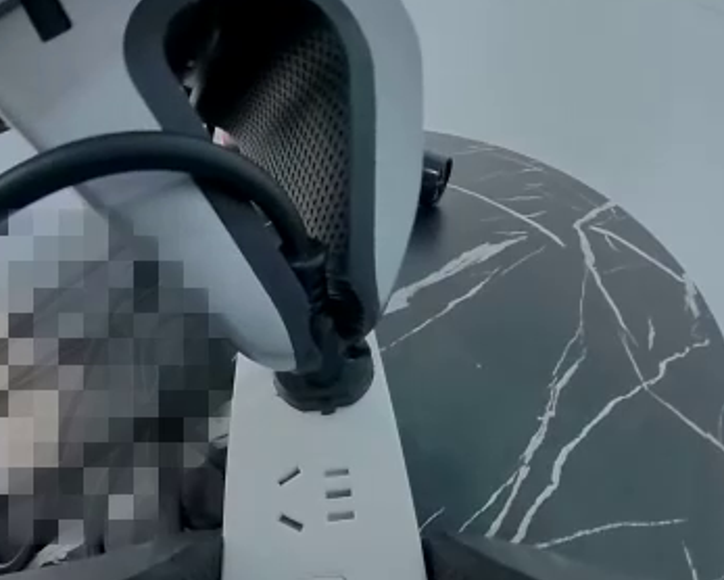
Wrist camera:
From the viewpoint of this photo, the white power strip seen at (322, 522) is 71 millimetres away.
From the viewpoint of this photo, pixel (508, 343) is 158 millimetres away.
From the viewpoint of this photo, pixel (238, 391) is 100 millimetres away.
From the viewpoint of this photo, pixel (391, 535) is 68 millimetres away.
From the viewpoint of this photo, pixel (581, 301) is 187 millimetres away.
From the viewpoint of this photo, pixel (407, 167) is 81 millimetres away.
